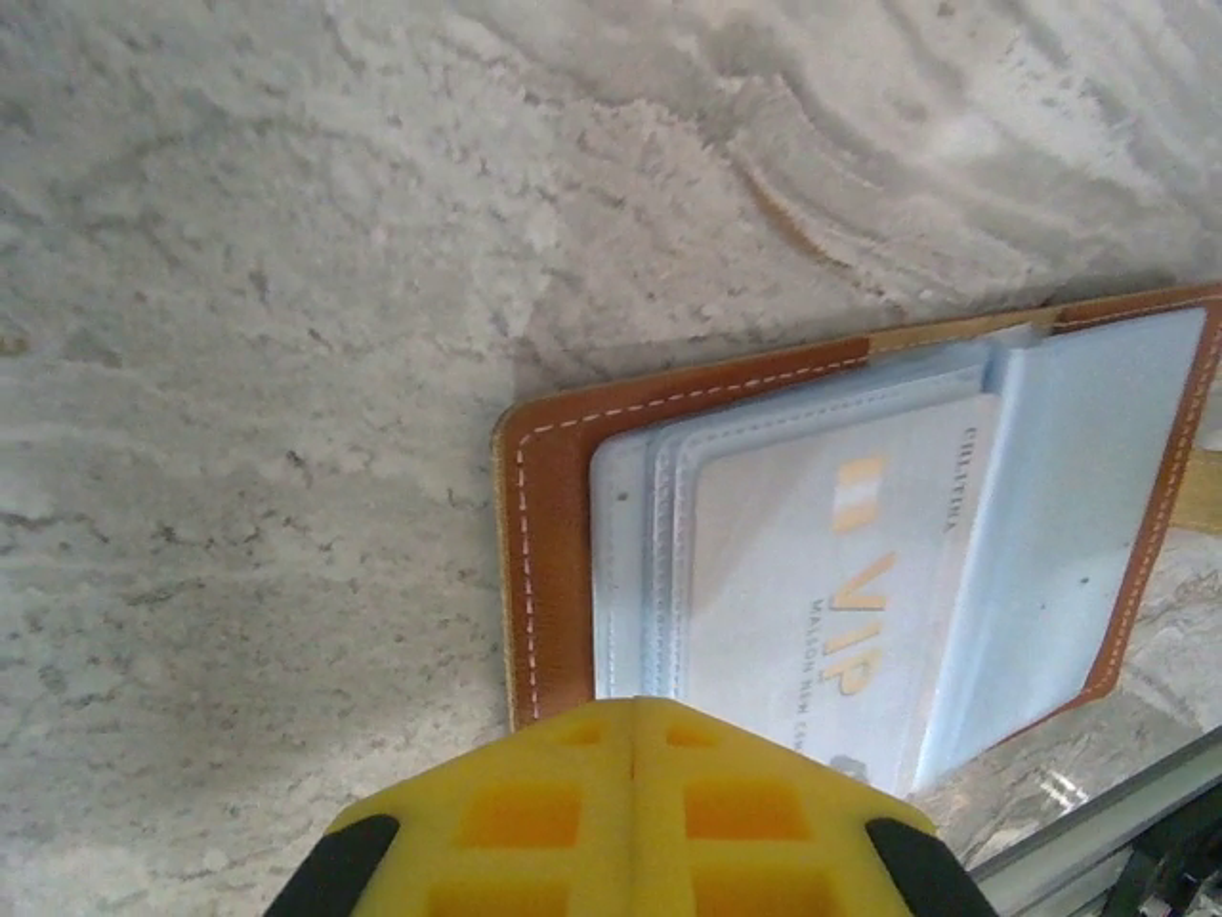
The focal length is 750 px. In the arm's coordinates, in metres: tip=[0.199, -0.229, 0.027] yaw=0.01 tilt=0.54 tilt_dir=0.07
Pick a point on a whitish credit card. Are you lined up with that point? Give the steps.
Whitish credit card: pixel (839, 574)
Where the gripper would land: (593, 694)
Gap right in the picture ≈ 0.040 m
Gap up in the picture ≈ 0.009 m
Picture right, in the arm's axes = (cos(yaw), sin(yaw)) = (cos(0.01), sin(0.01)) = (1.000, 0.010)
Picture up, in the arm's axes = (-sin(yaw), cos(yaw)) = (-0.010, 1.000)
Move = gap right * picture right + gap up * picture up = 0.040 * (1.000, 0.010) + 0.009 * (-0.010, 1.000) = (0.040, 0.009) m
New position = tip + move = (0.199, -0.229) + (0.040, 0.009) = (0.239, -0.220) m
Distance to move = sqrt(0.040^2 + 0.009^2) = 0.041 m
Lined up (within 0.02 m)? 0.041 >= 0.02, so no
